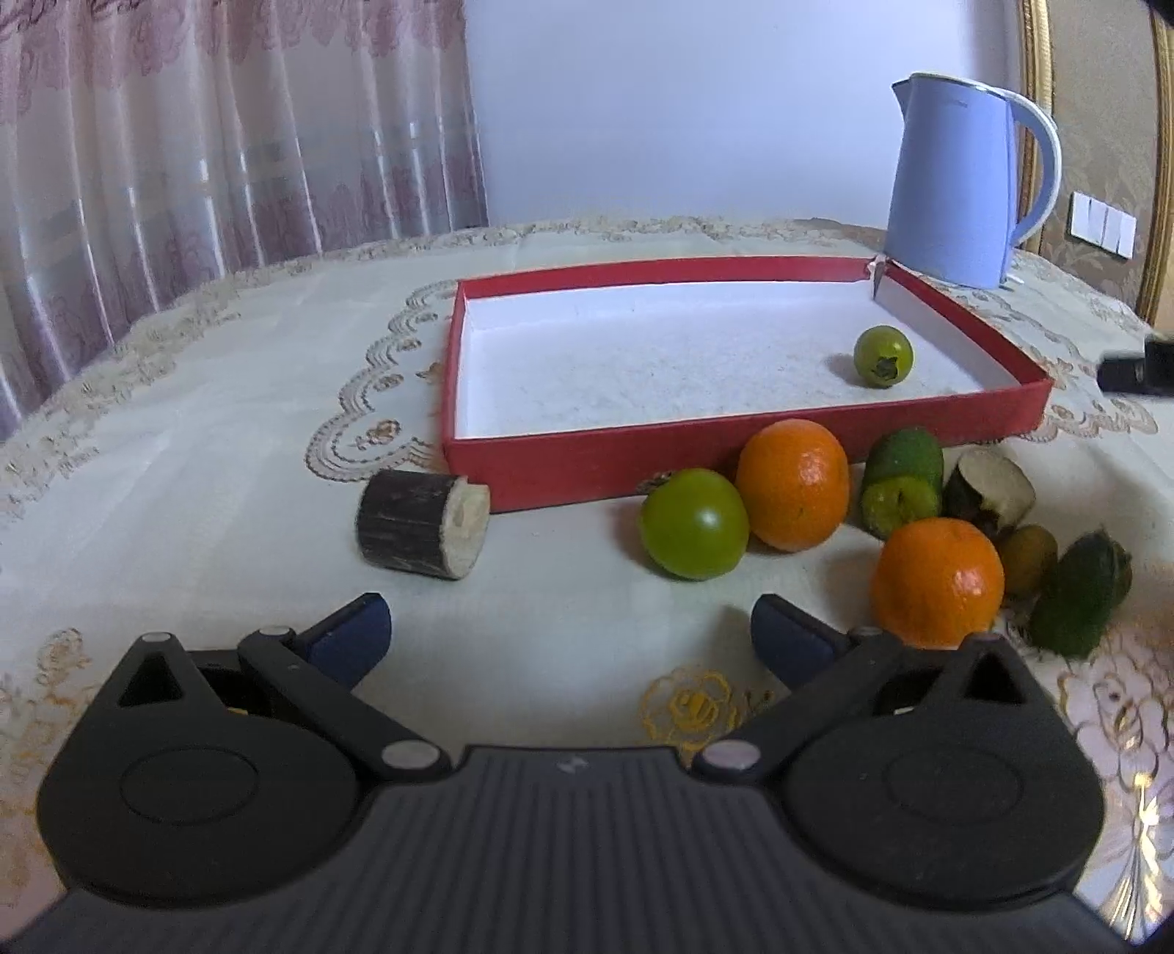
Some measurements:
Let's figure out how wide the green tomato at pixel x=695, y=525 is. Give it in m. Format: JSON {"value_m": 0.033}
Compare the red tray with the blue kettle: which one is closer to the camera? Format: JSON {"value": "red tray"}
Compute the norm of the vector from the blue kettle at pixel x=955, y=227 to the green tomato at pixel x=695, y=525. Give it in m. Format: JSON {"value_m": 0.513}
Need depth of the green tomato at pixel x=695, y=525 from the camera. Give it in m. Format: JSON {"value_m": 0.159}
